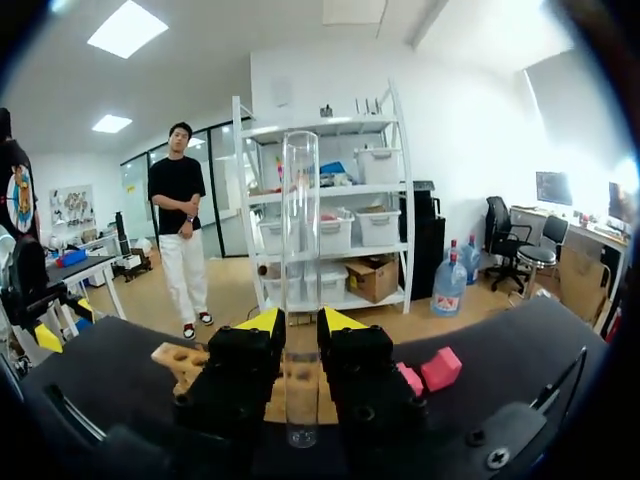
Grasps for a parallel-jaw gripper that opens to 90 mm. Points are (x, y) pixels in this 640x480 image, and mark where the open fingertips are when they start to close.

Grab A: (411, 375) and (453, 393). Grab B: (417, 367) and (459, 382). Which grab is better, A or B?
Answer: B

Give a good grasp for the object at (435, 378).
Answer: [[427, 354], [450, 395]]

